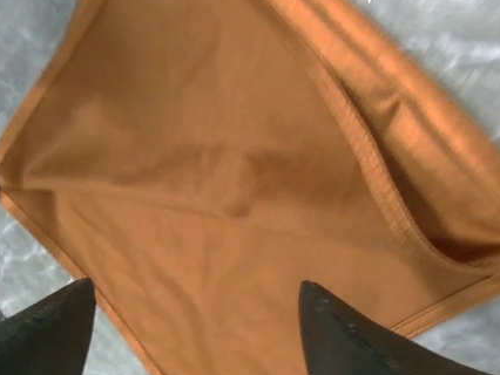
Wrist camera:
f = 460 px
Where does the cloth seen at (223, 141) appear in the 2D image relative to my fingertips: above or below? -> Above
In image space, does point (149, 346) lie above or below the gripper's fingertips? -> Below
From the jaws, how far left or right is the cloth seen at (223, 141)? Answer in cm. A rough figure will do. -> Right by 1 centimeter
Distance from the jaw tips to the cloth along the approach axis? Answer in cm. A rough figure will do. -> 11 centimeters
